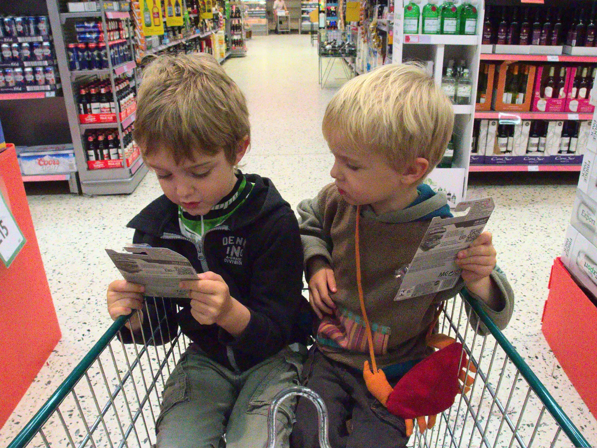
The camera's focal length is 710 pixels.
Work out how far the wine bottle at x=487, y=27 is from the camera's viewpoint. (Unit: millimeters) ~4699 mm
